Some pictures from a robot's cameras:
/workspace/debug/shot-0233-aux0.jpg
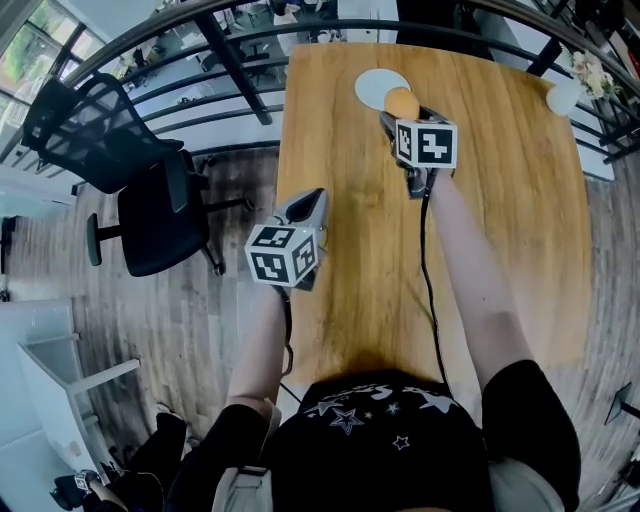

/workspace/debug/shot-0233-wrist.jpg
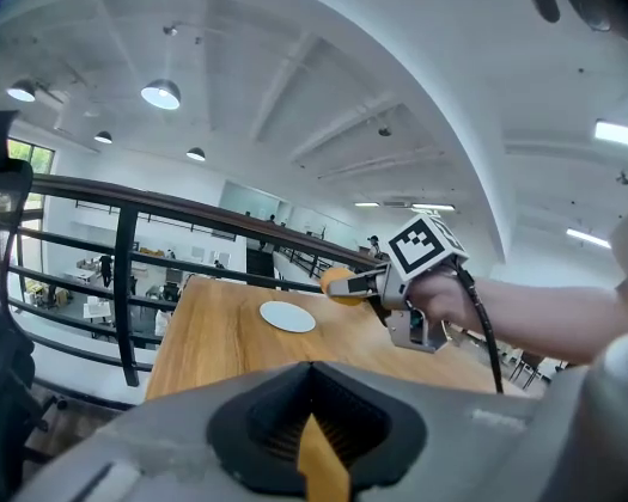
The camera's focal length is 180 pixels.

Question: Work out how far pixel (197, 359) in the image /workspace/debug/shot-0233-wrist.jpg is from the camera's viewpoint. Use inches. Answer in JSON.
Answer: {"result_in": 8.5}

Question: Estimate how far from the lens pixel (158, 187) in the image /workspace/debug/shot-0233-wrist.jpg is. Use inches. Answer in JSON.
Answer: {"result_in": 163.0}

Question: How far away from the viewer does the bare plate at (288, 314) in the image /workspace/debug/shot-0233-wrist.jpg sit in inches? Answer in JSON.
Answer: {"result_in": 18.4}

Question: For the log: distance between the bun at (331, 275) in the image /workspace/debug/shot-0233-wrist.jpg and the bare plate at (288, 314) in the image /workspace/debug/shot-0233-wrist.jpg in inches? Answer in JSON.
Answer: {"result_in": 9.0}

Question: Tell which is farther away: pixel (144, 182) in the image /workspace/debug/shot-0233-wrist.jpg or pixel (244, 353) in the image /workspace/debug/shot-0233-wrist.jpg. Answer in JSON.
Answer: {"result": "pixel (144, 182) in the image /workspace/debug/shot-0233-wrist.jpg"}

